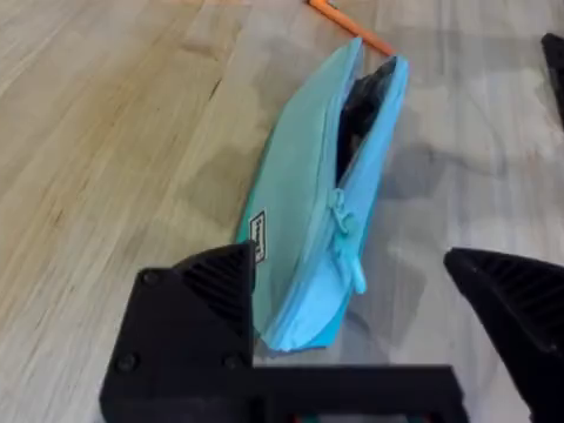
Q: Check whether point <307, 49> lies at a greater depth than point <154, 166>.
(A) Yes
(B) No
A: A
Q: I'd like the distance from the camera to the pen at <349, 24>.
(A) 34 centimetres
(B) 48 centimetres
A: B
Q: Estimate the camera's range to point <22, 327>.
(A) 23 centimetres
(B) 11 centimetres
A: A
